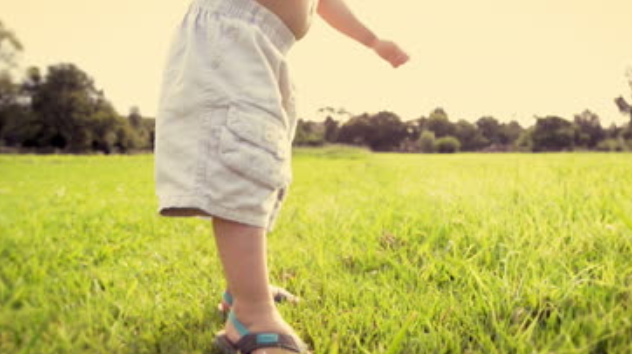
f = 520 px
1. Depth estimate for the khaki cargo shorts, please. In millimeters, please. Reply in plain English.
617 millimetres from the camera.
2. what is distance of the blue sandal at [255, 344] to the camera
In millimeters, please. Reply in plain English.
Depth: 598 millimetres.
